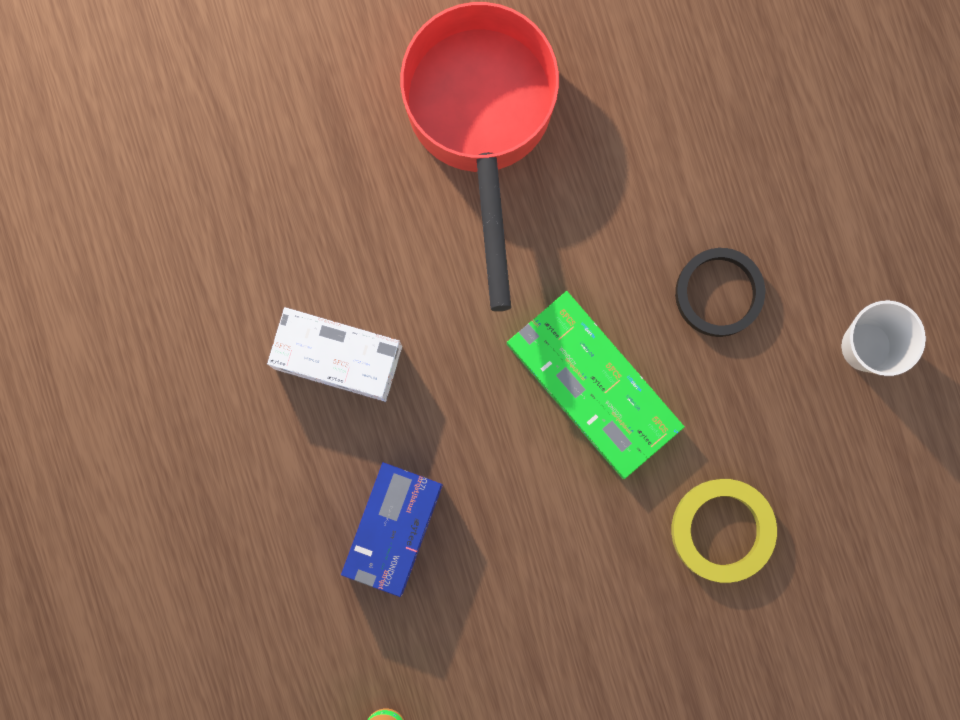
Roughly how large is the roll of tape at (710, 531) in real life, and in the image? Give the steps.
Actual size ≈ 11.3 cm
Edge pixels: (672, 531), (776, 531)
Size in the image = 776 - 672 = 104 px
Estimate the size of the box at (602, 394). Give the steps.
Actual size ≈ 19.5 cm
Edge pixels: (536, 317), (653, 453)
Size in the image = √((653 - 536)² + (453 - 317)²) = 179 px
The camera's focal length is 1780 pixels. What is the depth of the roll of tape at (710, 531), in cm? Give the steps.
Distance from the camera = focal length · actual size / size in the image = 1780 · 11.3 / 104 = 193.4 cm
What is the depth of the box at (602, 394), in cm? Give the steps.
Distance from the camera = focal length · actual size / size in the image = 1780 · 19.5 / 179 = 193.9 cm
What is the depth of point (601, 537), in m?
1.963
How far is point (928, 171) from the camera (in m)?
1.996
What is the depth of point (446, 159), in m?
1.962
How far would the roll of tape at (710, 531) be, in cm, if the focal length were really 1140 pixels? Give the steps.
Distance from the camera = focal length · actual size / size in the image = 1140 · 11.3 / 104 = 123.9 cm
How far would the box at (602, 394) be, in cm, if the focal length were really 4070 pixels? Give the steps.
Distance from the camera = focal length · actual size / size in the image = 4070 · 19.5 / 179 = 443.4 cm
